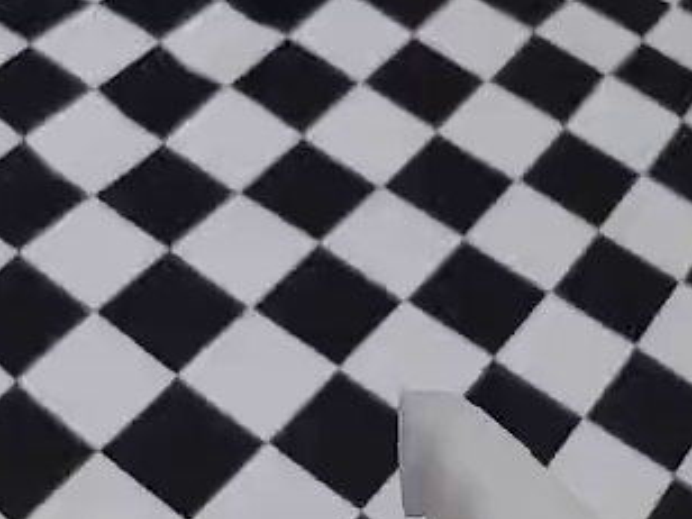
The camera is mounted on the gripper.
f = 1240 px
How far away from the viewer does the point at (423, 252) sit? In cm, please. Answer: Looks like 23.8 cm.
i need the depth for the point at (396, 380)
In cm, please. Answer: 21.9 cm.
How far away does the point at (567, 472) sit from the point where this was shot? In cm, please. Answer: Roughly 21.0 cm from the viewpoint.
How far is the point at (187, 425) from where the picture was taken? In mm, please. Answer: I'd say 209 mm.
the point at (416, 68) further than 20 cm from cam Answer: Yes.
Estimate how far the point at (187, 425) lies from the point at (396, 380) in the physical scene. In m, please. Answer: That's roughly 0.038 m.
